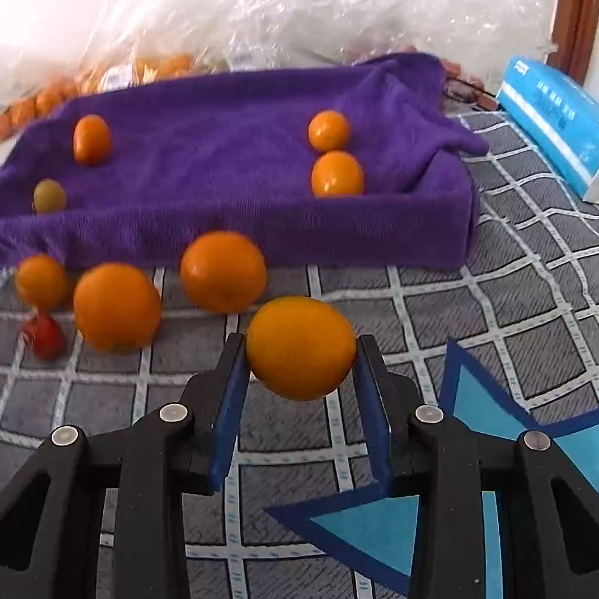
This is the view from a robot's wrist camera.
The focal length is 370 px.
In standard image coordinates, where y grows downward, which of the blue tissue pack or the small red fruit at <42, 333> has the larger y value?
the small red fruit
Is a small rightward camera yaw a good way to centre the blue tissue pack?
yes
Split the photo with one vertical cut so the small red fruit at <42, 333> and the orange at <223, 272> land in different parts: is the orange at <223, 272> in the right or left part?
right
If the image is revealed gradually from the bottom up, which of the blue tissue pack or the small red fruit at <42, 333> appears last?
the blue tissue pack
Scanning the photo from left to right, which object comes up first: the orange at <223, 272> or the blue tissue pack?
the orange
